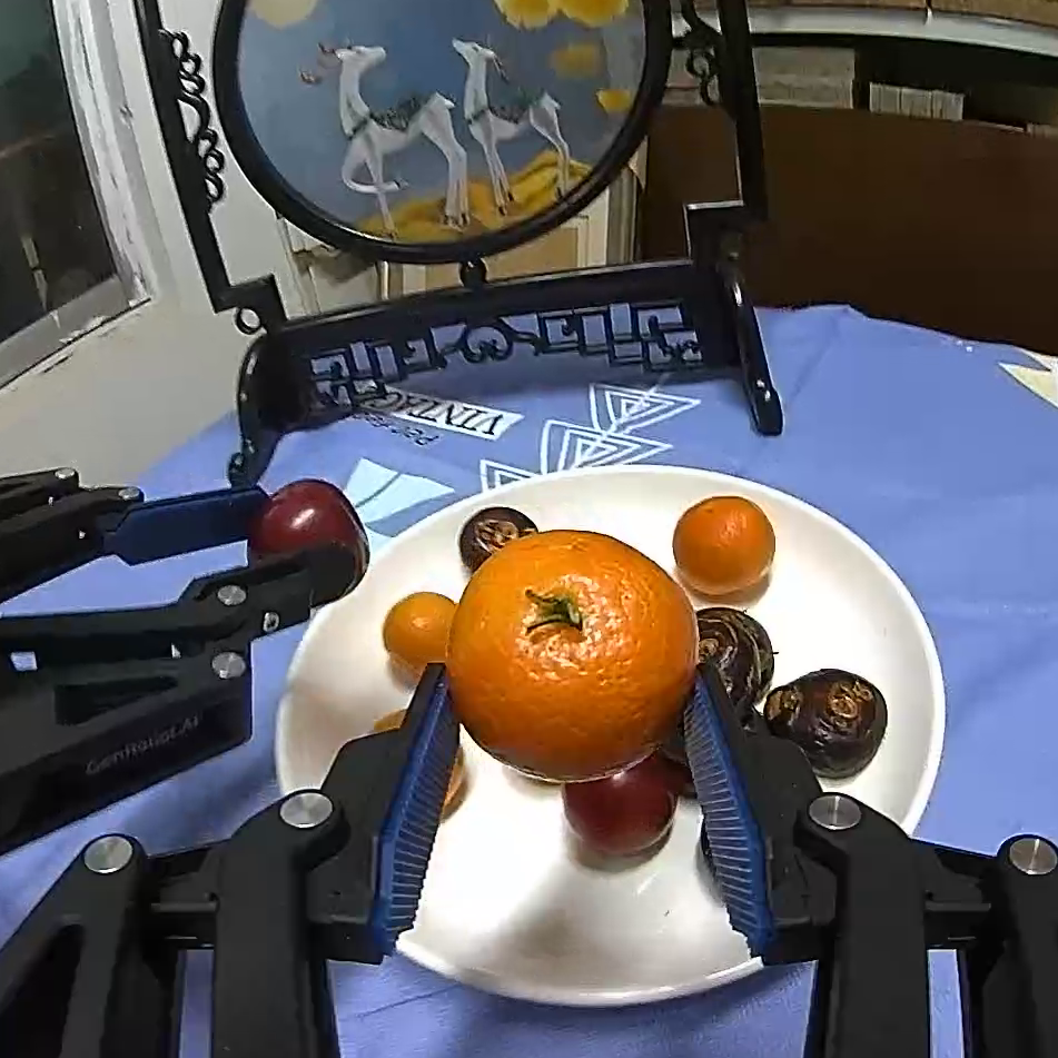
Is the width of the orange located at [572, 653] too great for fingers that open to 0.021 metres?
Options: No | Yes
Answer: Yes
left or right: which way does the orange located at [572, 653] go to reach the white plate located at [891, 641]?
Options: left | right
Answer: right
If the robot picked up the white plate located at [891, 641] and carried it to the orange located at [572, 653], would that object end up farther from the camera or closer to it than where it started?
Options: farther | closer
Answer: closer
